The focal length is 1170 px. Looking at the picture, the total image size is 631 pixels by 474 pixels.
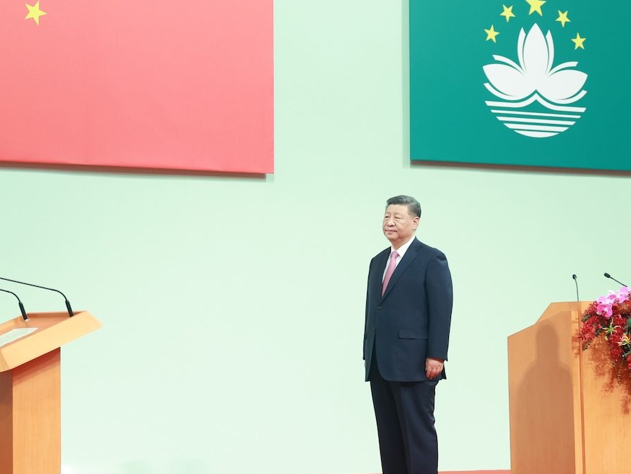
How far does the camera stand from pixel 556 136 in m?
7.84

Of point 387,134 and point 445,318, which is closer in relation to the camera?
point 445,318

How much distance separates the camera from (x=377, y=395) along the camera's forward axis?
5.27 metres

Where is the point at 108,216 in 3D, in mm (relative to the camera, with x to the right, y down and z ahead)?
(-1193, -119, 6732)

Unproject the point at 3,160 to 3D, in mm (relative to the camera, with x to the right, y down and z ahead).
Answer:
(-1725, -425, 6446)

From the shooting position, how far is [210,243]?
22.9 ft

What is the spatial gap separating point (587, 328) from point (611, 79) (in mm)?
3415

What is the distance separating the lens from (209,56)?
6.95 meters

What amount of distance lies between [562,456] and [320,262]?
2.48 metres

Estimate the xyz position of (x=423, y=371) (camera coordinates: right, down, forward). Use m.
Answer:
(0.47, 0.59, 5.13)

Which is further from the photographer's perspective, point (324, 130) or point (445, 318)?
point (324, 130)

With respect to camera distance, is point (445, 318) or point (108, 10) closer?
point (445, 318)

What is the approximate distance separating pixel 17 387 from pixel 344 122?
151 inches

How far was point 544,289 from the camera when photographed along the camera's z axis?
306 inches

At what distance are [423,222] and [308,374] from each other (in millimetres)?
1231

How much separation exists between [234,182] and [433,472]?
257cm

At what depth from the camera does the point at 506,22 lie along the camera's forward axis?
7.75 m

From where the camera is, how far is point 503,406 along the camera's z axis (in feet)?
24.9

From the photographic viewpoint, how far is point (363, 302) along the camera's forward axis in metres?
7.27

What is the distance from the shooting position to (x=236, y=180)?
7.04 meters

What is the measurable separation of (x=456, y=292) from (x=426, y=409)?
250 cm
